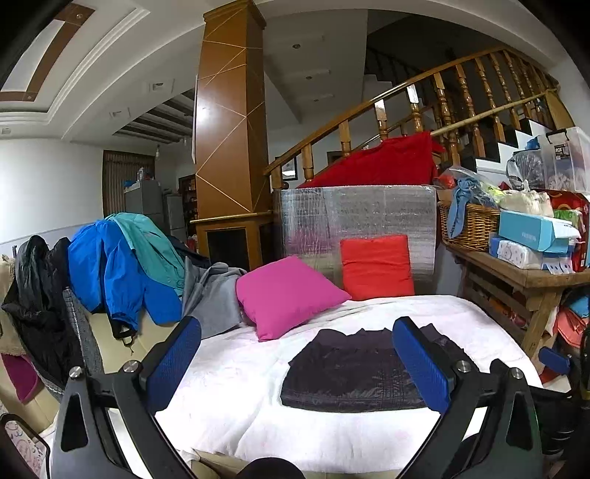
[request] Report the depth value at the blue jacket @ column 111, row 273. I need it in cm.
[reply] Approximately 54.0 cm.
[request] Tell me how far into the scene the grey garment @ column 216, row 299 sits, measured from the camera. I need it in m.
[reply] 0.901 m from the camera.
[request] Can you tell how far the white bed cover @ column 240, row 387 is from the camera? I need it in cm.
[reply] About 52.7 cm from the camera.
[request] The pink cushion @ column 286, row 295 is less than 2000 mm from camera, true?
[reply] yes
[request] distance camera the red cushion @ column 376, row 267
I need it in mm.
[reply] Looks like 1164 mm.
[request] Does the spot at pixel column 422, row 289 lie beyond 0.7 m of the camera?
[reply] yes
